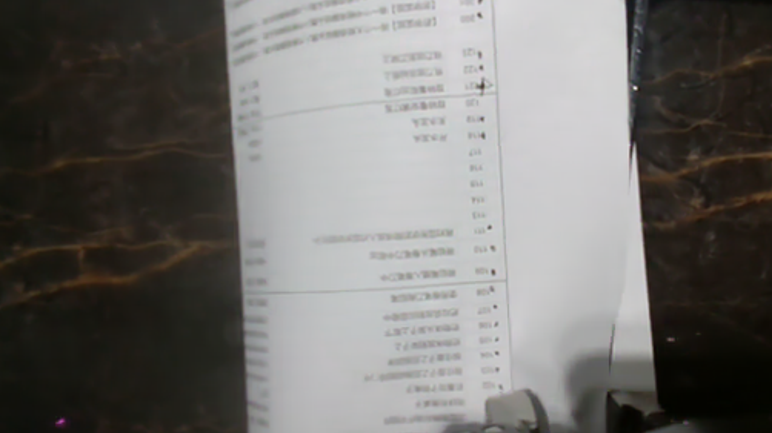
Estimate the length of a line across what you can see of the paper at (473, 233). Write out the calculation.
Actual span ≈ 14.0 cm
Endpoints: (241, 244), (625, 226)
Span in the image = sqrt((625 - 241)^2 + (244 - 226)^2) = 384 px
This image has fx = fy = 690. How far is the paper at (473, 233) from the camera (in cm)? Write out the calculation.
Depth = focal length * actual span / span in the image = 690 * 14.0 / 384 = 25.2 cm
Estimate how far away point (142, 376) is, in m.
0.267
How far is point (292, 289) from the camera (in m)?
0.256
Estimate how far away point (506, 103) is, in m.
0.243
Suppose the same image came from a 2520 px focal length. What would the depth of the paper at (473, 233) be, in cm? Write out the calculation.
Depth = focal length * actual span / span in the image = 2520 * 14.0 / 384 = 91.9 cm
